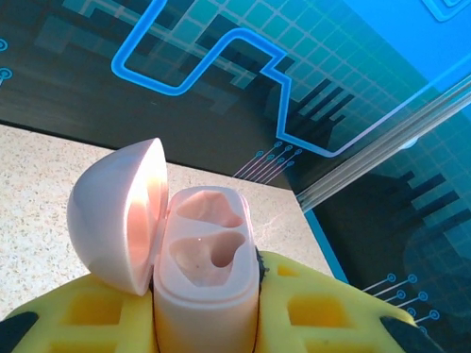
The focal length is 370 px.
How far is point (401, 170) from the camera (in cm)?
83.7
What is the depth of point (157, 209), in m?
0.08
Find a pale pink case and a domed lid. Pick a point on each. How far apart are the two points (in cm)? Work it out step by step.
Pale pink case: pixel (204, 292), depth: about 6.3 cm
Domed lid: pixel (118, 215), depth: about 6.2 cm
Gap in the image plane: about 2.0 cm
Depth gap = 6.3 - 6.2 = 0.1 cm
Distance = sqrt(gap in the image plane^2 + depth gap^2) = sqrt(2.0^2 + 0.1^2) = 2.0 cm
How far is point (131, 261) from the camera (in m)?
0.06
